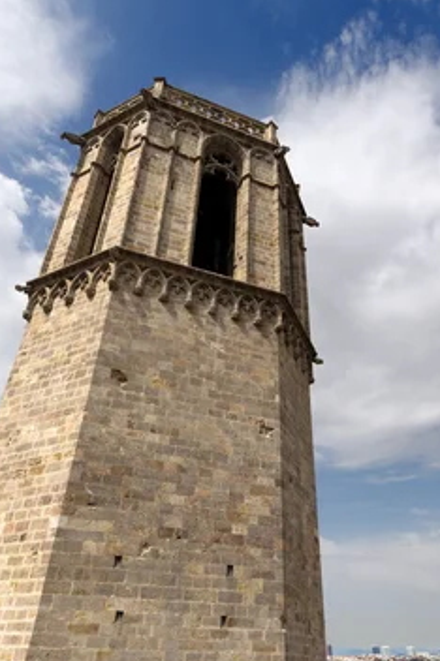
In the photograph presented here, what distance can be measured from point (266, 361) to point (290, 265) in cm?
397

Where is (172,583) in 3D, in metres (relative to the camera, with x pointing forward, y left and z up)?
(6.70, 0.65, -3.38)

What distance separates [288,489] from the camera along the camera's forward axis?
334 inches

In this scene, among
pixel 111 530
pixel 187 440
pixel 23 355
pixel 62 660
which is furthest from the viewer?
pixel 23 355

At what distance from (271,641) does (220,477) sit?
7.93 feet

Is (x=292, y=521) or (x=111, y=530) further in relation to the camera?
(x=292, y=521)

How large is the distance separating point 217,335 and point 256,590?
14.3 ft

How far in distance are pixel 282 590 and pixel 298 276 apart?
7705mm

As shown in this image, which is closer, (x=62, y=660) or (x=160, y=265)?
(x=62, y=660)

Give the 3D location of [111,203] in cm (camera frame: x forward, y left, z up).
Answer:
(1104, 211, 244)

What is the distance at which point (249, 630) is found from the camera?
264 inches

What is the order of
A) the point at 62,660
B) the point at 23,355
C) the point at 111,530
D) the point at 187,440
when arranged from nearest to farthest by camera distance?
1. the point at 62,660
2. the point at 111,530
3. the point at 187,440
4. the point at 23,355

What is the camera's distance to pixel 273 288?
10.7 m

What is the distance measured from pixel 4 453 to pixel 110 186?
22.6 feet

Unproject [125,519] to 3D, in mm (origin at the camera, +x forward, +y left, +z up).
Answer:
(6956, 1292, -2573)

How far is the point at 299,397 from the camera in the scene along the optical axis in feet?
35.0

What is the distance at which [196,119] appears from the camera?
12741mm

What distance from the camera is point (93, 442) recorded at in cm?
745

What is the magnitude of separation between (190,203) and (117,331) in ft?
11.9

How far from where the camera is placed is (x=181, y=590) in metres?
6.69

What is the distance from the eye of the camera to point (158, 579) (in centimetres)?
666

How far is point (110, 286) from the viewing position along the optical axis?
30.0ft

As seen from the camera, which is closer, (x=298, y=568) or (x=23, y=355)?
(x=298, y=568)
